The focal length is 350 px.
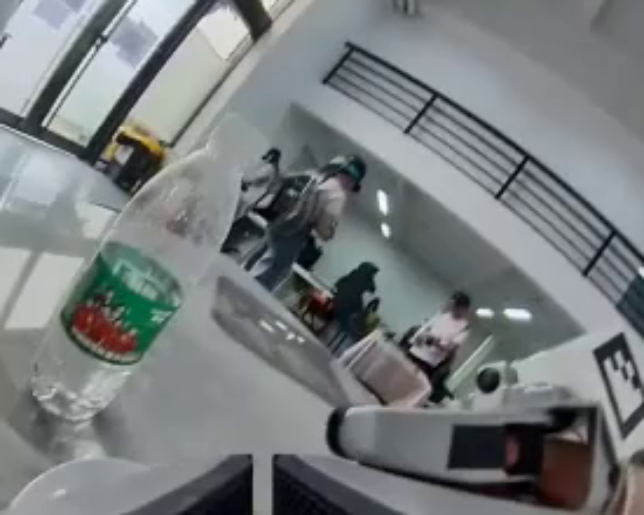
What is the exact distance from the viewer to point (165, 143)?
3815 millimetres

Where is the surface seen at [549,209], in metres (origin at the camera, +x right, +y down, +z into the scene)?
(2.658, -0.570, 3.889)

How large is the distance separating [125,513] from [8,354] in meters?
0.235

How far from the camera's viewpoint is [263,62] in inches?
151.60

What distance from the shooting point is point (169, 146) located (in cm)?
391.1

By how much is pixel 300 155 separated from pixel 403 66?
2.060m

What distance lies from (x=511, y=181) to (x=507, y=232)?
0.620m

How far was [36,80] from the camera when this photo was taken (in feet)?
7.455

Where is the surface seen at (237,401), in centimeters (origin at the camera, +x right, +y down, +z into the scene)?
(-9.8, 17.5, 39.6)

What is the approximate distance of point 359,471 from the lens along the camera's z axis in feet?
0.305

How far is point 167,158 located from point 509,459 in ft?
12.985

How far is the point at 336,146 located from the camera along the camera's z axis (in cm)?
510.5

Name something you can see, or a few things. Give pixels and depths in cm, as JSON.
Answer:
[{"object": "green label", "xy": [120, 307], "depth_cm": 18.0}]

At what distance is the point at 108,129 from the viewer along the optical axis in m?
3.115

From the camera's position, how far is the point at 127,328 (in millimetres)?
185

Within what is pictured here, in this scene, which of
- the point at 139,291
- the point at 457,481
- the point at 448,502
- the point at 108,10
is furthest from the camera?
the point at 108,10

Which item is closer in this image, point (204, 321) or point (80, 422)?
point (80, 422)

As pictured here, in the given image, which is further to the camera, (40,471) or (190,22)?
(190,22)
